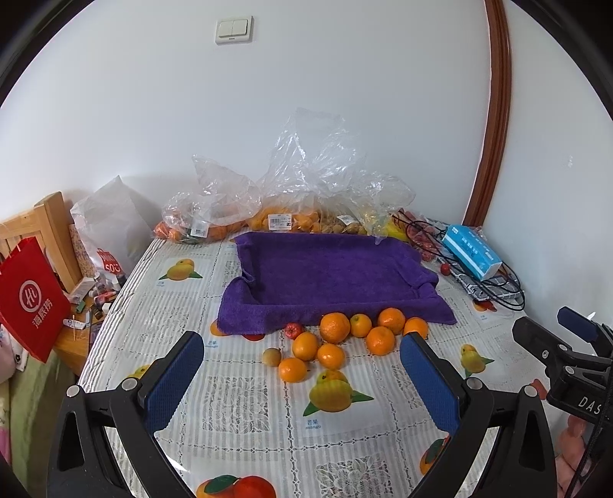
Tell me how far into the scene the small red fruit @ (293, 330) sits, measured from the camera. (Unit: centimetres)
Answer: 31.0
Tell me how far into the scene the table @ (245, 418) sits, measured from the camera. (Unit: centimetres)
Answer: 21.6
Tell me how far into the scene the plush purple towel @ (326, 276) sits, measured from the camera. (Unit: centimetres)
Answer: 43.0
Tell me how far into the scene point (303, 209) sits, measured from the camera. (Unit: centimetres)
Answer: 51.5
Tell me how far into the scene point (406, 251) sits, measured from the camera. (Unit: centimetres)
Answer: 46.6
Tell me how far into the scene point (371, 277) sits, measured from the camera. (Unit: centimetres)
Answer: 44.0
